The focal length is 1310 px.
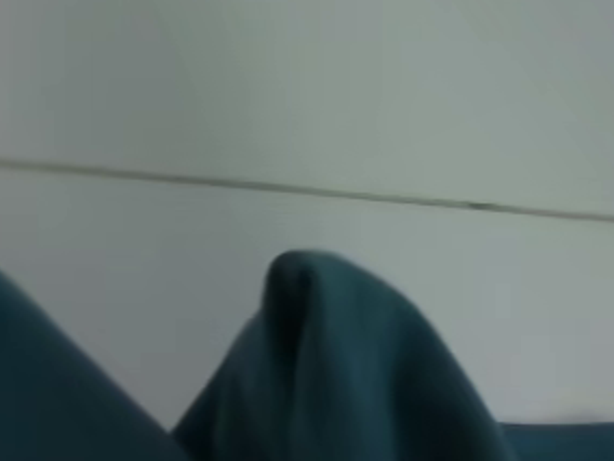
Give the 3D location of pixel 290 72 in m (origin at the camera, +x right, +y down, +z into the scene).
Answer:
(-0.007, -0.066, 0.548)

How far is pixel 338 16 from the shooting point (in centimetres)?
58.4

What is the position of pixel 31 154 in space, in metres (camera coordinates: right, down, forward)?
(-0.096, -0.026, 0.455)

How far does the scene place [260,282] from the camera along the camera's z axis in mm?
480

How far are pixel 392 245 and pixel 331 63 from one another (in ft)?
0.295

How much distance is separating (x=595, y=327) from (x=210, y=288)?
0.602 feet

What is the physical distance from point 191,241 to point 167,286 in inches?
0.92

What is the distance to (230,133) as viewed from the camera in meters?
0.511

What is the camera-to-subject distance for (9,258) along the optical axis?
42.9 centimetres

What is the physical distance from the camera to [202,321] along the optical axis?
45.7cm

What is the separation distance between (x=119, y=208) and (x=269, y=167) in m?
0.073

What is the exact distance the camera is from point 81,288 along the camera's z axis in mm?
437

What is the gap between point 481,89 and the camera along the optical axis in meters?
0.610

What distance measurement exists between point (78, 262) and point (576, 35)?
0.335m

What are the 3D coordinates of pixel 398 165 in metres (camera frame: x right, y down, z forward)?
(0.038, -0.027, 0.553)

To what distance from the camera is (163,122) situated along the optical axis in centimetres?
49.5

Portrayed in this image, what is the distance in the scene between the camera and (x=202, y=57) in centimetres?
52.5
